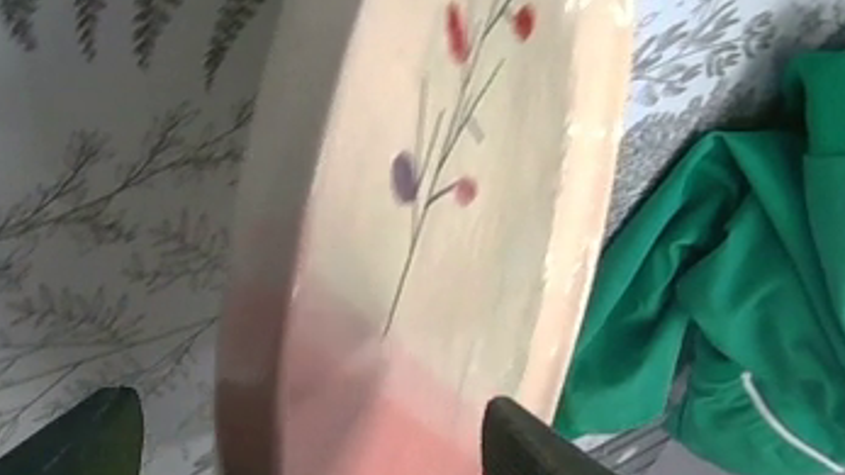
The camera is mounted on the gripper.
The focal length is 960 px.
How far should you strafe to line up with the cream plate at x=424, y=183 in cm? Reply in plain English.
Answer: Looks like 2.1 centimeters right.
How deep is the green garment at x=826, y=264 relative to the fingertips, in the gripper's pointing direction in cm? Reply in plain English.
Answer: That'd be 16.5 centimeters.
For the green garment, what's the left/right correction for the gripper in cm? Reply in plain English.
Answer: Roughly 20.0 centimeters right.
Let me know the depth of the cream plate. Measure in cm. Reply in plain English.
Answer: Approximately 16.5 centimeters.
